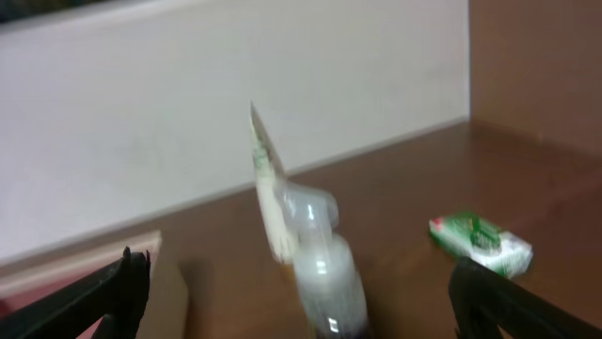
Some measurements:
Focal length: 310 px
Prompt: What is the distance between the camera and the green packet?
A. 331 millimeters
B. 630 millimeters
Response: A

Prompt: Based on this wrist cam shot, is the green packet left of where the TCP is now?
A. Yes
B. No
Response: B

